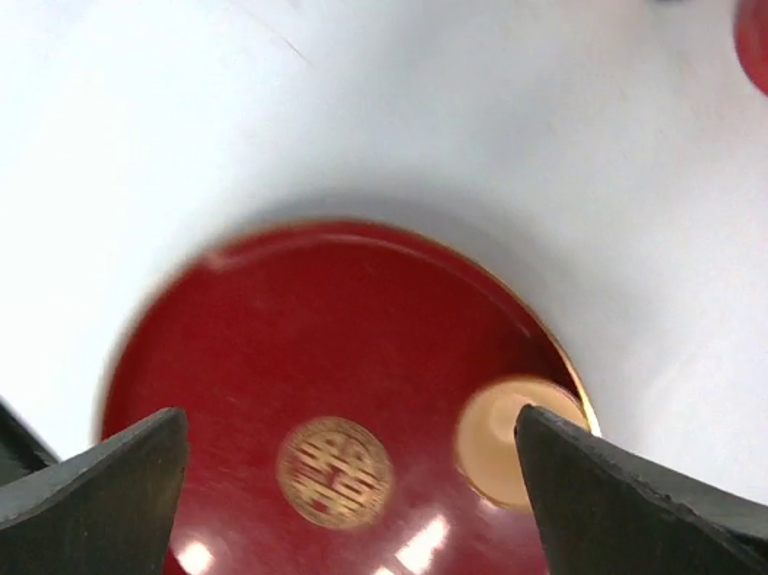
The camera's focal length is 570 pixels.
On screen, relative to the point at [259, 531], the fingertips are higher.
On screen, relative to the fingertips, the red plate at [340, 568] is lower.
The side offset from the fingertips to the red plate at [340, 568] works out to 3 millimetres left.
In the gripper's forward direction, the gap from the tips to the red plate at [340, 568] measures 32 millimetres.
